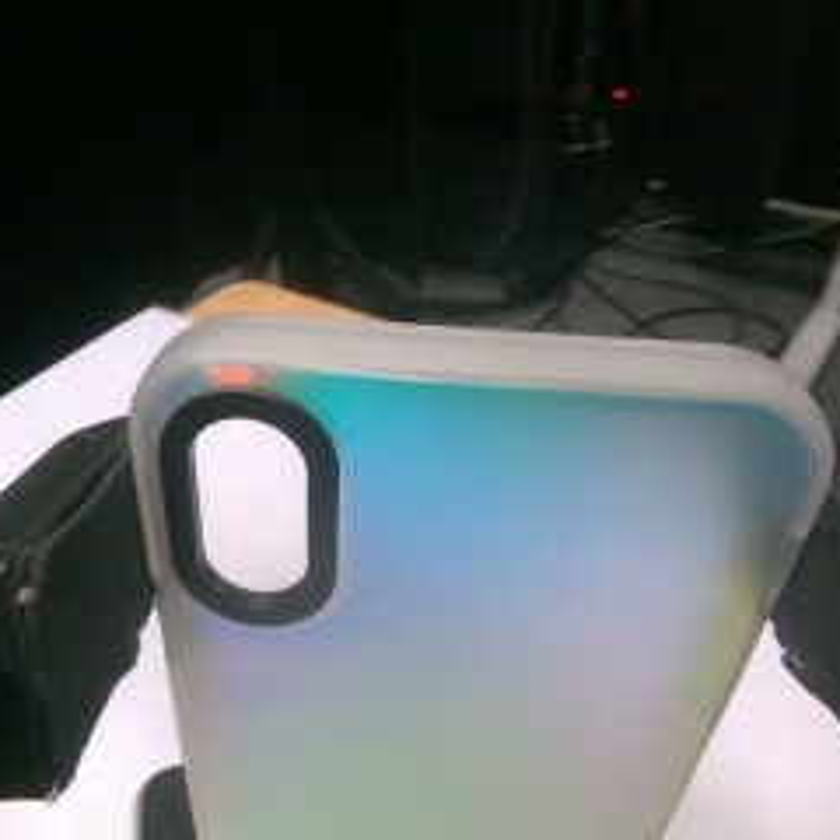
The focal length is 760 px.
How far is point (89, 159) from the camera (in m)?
1.246
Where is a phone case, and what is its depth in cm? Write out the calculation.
Location: (470, 691)
Opposite edges: (155, 577), (785, 577)
Size in pixels = 785 - 155 = 630 px
Physical size: about 6.7 cm
Depth = focal length * physical size / size in pixels = 760 * 6.7 / 630 = 8.1 cm
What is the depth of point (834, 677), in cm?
8.0
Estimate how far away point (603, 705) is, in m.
0.089
